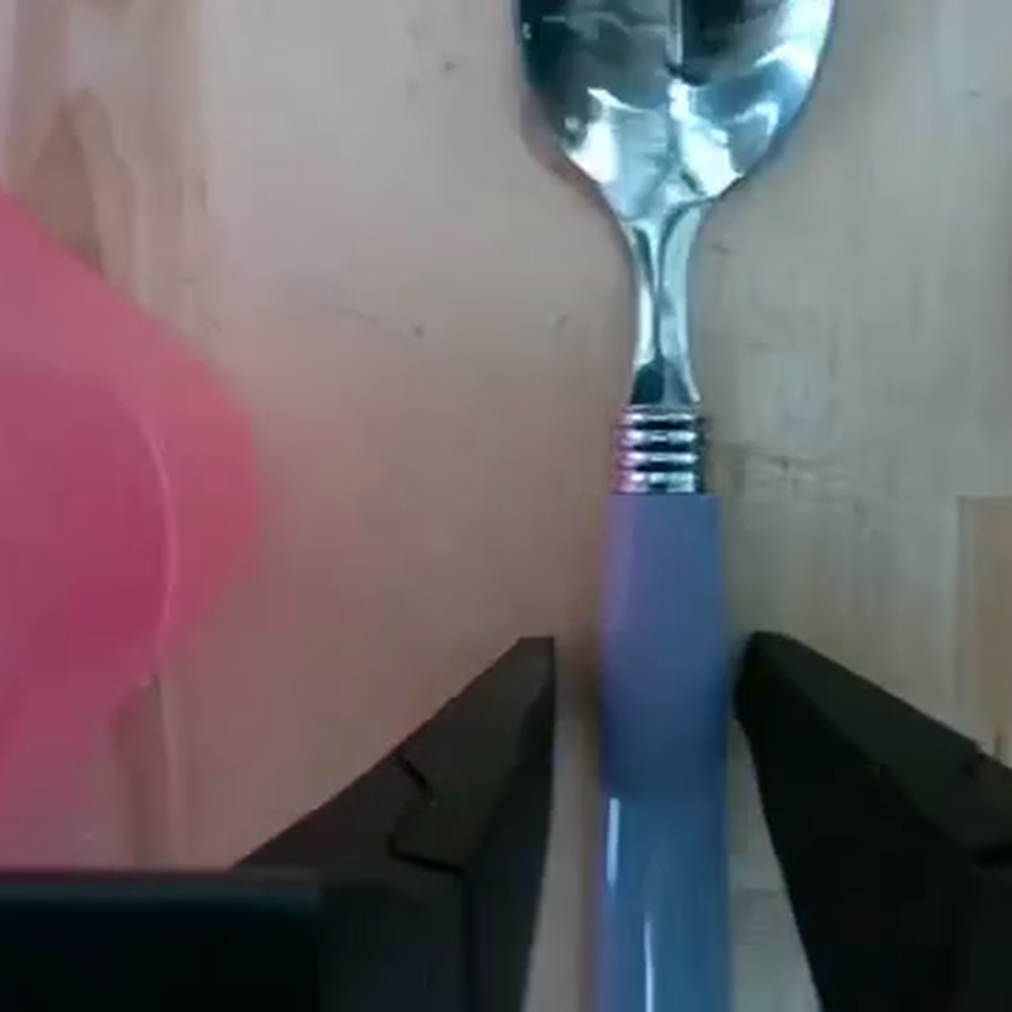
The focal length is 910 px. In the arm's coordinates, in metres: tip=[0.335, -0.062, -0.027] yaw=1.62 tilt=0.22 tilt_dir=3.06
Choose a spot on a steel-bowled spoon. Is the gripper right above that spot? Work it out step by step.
Steel-bowled spoon: at (667, 80)
Where the gripper would land: (656, 672)
Gap right in the image: about -0.002 m
Gap up in the image: about 0.062 m
Image right, in the arm's axes = (cos(yaw), sin(yaw)) = (cos(1.62), sin(1.62)) = (-0.049, 0.999)
Image up, in the arm's axes = (-sin(yaw), cos(yaw)) = (-0.999, -0.049)
Move = gap right * image right + gap up * image up = -0.002 * (-0.049, 0.999) + 0.062 * (-0.999, -0.049) = (-0.062, -0.005) m
New position = tip + move = (0.335, -0.062) + (-0.062, -0.005) = (0.273, -0.067) m
Distance to move = sqrt((-0.062)^2 + (-0.005)^2) = 0.062 m
Lined up (within 0.02 m)? 0.062 >= 0.02, so no
